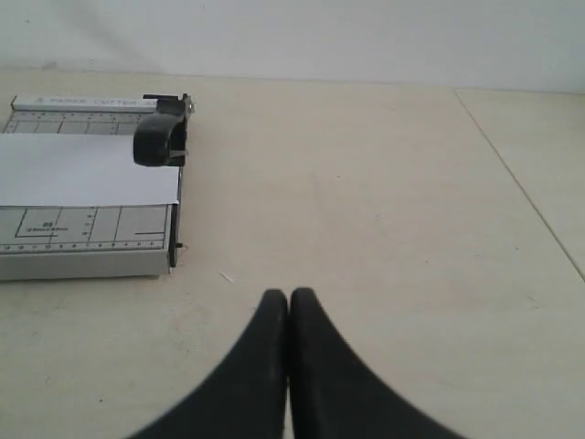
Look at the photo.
How much distance separates the camera from the spot at pixel (164,364)? No need to be exact. Tell me briefly.
Answer: 35 cm.
In this picture, how far from the camera is the spot at pixel (467,240)? No need to be exact. Answer in a sentence.
Answer: The spot at pixel (467,240) sits about 47 cm away.
How far away does the spot at pixel (420,382) sit from the point where this was shot? No need to be exact. Tell me briefly.
Answer: Depth: 35 cm.
How much larger is the depth of the spot at pixel (292,187) than that of the spot at pixel (35,268)? No need to be exact. Tell me briefly.
Answer: by 13 cm
